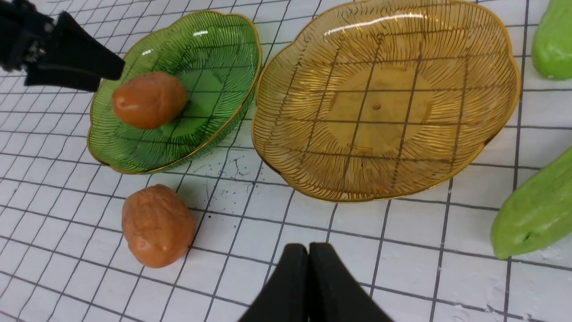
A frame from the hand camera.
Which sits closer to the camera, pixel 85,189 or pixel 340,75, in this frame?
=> The nearer one is pixel 340,75.
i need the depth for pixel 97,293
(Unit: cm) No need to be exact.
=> It's roughly 44 cm from the lens.
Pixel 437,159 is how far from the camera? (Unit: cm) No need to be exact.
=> Depth: 36 cm.
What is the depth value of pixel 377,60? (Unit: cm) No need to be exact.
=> It's about 44 cm away.
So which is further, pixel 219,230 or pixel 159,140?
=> Pixel 159,140, it's more distant.
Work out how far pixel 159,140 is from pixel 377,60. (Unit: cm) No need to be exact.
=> It's about 28 cm.
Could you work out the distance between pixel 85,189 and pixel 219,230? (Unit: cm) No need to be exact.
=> That's roughly 23 cm.
